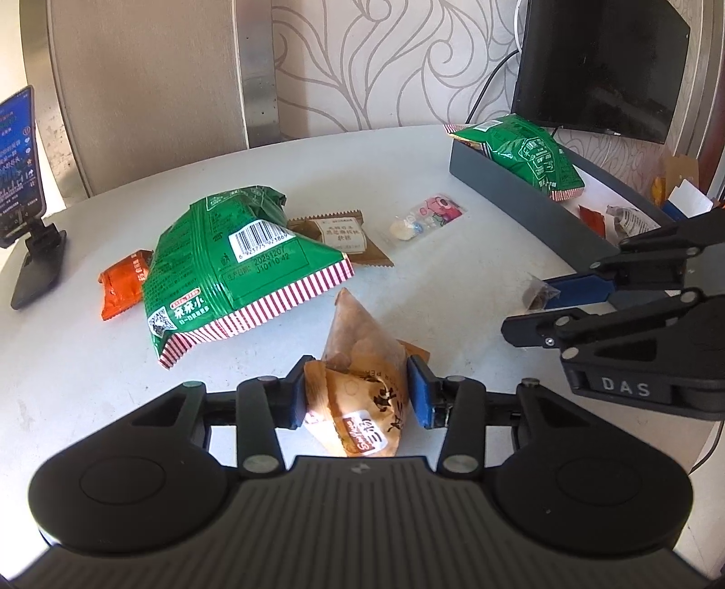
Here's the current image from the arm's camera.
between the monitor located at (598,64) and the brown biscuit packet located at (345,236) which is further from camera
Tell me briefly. The more distant is the monitor.
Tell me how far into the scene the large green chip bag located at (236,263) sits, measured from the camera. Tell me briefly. It's roughly 156 millimetres from the lens.
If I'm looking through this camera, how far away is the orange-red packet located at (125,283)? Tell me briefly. About 196 millimetres.
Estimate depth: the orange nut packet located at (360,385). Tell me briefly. The camera is 117 millimetres from the orange nut packet located at (360,385).
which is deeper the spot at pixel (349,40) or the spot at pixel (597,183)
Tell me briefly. The spot at pixel (349,40) is further.
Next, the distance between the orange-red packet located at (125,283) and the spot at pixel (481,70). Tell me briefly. I'd say 702 millimetres.
